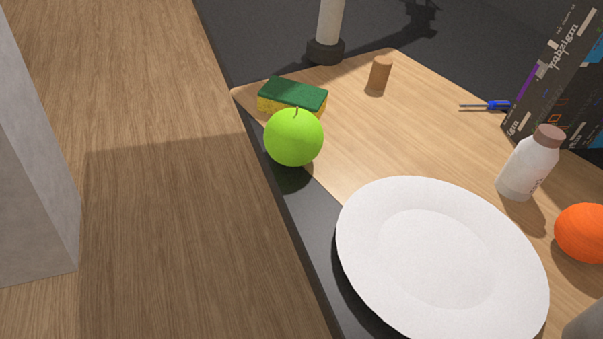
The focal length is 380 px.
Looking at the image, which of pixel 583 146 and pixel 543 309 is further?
pixel 583 146

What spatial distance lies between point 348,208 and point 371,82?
29.9cm

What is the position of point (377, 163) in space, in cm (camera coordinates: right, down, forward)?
(10.1, -0.9, 50.8)

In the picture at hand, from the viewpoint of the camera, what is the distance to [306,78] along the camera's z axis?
0.651 meters

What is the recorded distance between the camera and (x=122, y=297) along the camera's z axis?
51.44 inches

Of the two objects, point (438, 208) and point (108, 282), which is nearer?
point (438, 208)

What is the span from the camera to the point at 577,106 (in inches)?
20.46

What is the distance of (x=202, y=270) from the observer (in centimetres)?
141.6

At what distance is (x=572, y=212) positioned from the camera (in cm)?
40.9

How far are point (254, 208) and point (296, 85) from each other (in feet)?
3.777

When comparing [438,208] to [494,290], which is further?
[438,208]

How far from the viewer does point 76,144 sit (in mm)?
1834

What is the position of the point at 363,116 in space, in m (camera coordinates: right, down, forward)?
(0.095, -0.081, 0.585)

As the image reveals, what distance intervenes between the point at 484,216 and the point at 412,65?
388 millimetres

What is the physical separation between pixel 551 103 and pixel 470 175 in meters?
0.148

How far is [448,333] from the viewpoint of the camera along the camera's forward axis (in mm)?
331

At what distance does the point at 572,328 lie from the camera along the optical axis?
0.342 metres
